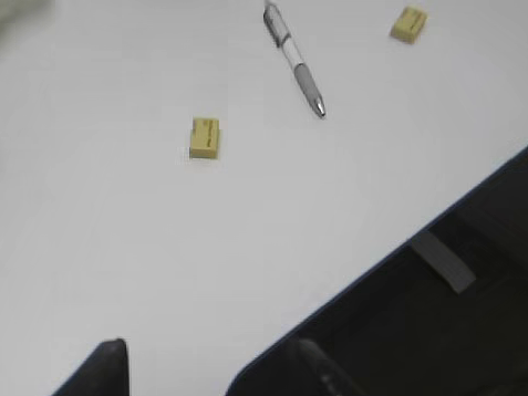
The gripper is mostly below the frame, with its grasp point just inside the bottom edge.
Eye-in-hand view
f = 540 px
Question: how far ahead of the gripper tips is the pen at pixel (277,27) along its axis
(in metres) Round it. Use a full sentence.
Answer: The pen at pixel (277,27) lies ahead of the gripper tips, along the gripper axis, by 0.43 m.

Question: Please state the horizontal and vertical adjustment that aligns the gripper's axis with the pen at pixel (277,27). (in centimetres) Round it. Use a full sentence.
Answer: To line the gripper up with the pen at pixel (277,27) in its own frame, it should move 7 cm right and 7 cm up.

